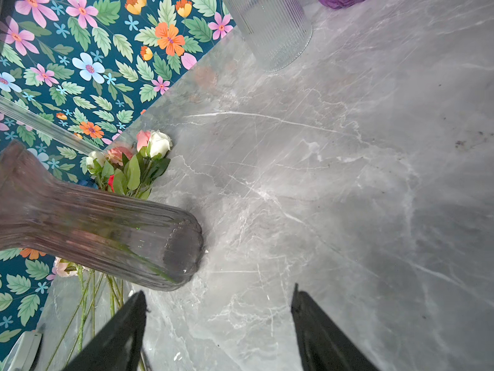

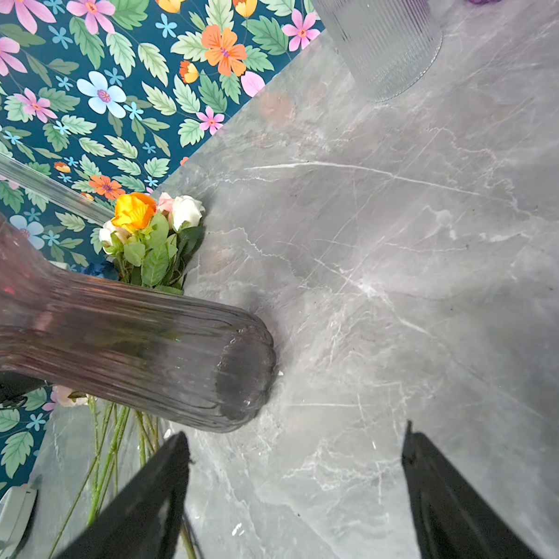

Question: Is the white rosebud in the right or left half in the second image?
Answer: Left

